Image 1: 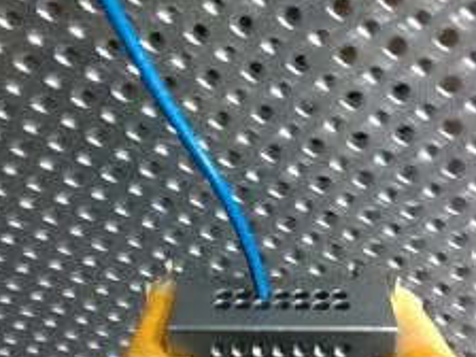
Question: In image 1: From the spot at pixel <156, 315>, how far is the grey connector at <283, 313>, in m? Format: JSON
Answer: {"estimate_m": 0.026}

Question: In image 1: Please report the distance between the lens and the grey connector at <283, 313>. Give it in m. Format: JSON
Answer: {"estimate_m": 0.116}

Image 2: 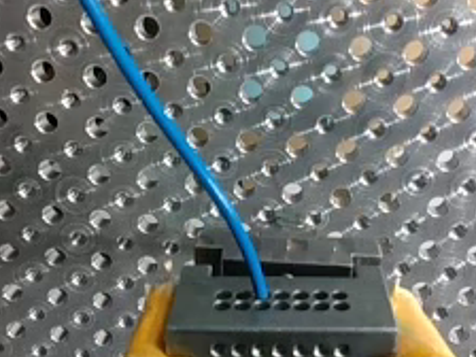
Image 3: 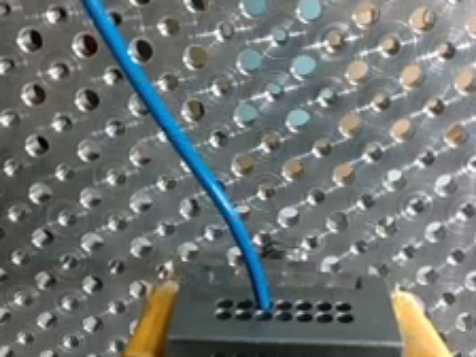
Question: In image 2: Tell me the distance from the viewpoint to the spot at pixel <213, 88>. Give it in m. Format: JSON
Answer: {"estimate_m": 0.251}

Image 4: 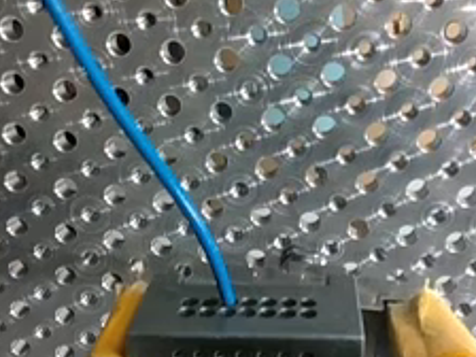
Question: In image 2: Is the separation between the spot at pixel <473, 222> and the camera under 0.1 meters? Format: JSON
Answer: {"estimate": false}

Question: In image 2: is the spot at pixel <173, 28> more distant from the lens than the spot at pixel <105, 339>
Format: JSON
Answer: {"estimate": false}

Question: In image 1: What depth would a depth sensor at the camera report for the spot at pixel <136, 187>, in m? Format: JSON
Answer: {"estimate_m": 0.321}

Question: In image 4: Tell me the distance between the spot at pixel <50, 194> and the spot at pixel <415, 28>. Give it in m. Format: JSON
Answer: {"estimate_m": 0.157}

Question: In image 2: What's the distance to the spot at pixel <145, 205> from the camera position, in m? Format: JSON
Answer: {"estimate_m": 0.271}

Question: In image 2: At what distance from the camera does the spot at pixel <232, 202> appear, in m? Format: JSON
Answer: {"estimate_m": 0.268}

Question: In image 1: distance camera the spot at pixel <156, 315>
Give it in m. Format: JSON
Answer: {"estimate_m": 0.126}

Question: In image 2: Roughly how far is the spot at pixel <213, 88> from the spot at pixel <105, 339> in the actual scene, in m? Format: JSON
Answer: {"estimate_m": 0.131}

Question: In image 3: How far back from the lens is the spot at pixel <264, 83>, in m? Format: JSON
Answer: {"estimate_m": 0.241}

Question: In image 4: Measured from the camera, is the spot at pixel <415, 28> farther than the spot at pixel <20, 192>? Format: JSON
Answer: {"estimate": false}

